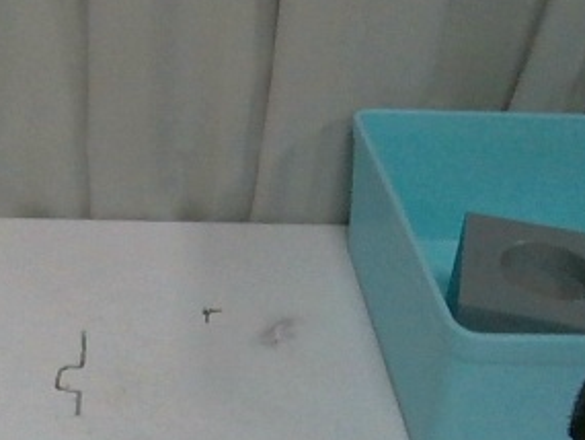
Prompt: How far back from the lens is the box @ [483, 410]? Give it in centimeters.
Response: 39.8 centimeters

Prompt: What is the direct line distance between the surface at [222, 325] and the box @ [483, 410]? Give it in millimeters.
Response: 175 millimeters

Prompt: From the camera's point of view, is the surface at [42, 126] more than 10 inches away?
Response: Yes

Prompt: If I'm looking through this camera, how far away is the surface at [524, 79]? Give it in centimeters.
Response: 56.9 centimeters

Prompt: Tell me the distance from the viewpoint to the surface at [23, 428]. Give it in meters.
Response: 0.423 meters

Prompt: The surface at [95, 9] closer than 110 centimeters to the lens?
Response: Yes

